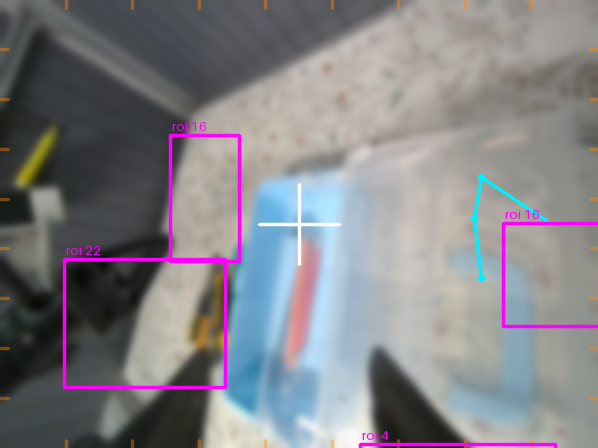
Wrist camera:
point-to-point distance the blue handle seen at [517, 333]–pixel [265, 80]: 56.1 cm
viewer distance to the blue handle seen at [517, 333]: 21.7 cm
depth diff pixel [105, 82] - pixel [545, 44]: 37.4 cm
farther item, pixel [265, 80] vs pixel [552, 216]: pixel [265, 80]
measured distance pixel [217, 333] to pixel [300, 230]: 22.3 cm
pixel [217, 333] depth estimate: 42.8 cm
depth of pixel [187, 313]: 52.8 cm
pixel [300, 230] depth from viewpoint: 38.1 cm
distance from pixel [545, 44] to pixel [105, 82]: 84.7 cm
